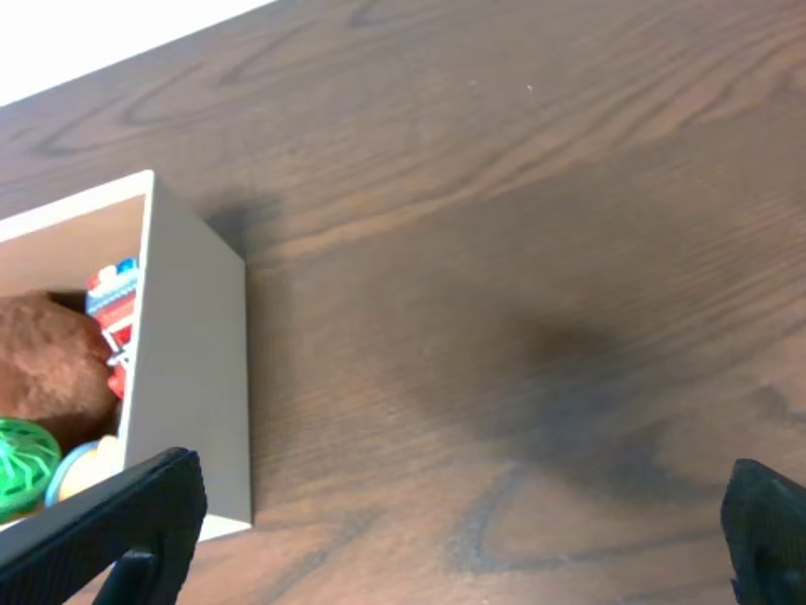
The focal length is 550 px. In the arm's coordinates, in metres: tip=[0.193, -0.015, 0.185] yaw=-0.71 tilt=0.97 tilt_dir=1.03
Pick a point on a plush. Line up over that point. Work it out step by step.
Plush: at (20, 350)
Where the gripper would land: (554, 573)
Error right in the picture ≈ -0.277 m
Error up in the picture ≈ 0.106 m
Picture right, in the arm's axes = (cos(yaw), sin(yaw)) = (cos(-0.71), sin(-0.71)) = (0.758, -0.652)
Picture up, in the arm's axes = (-sin(yaw), cos(yaw)) = (0.652, 0.758)
Move = error right × picture right + error up × picture up = -0.277 × (0.758, -0.652) + 0.106 × (0.652, 0.758) = (-0.141, 0.261) m
Goal = tip + move = (0.193, -0.015) + (-0.141, 0.261) = (0.052, 0.246) m
Length of the move = √((-0.141)² + 0.261²) = 0.297 m
Lined up before the move (within 0.02 m)? 0.297 ≥ 0.02, so no
